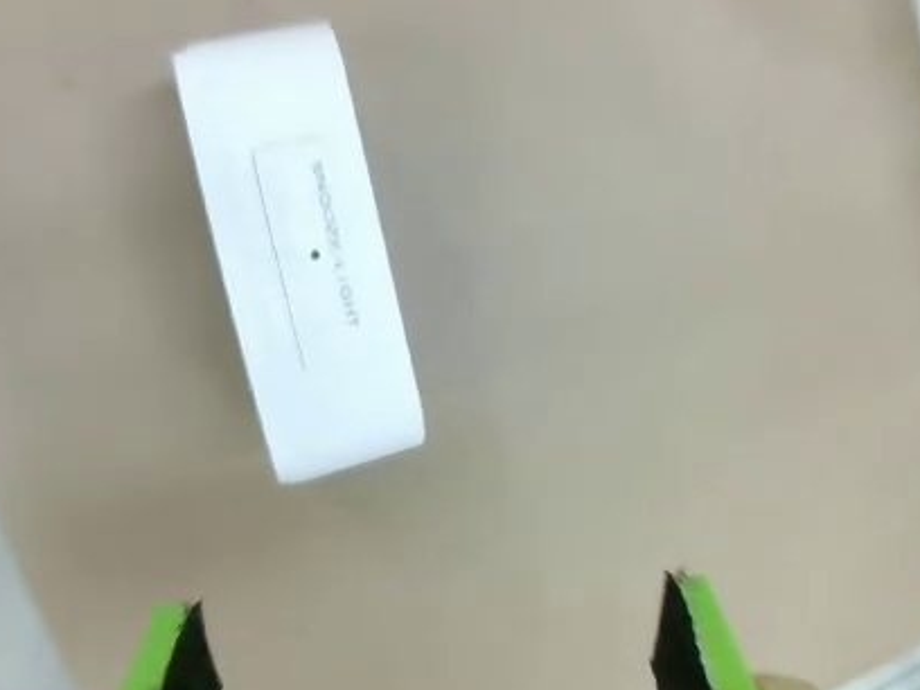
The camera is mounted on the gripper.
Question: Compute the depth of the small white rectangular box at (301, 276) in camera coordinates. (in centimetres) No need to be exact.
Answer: It's 23 centimetres away.

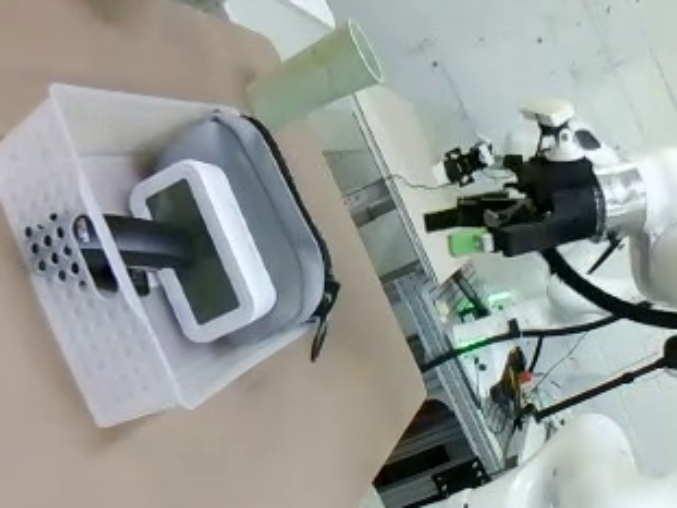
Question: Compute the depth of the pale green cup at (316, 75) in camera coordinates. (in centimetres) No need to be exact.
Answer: It's 94 centimetres away.

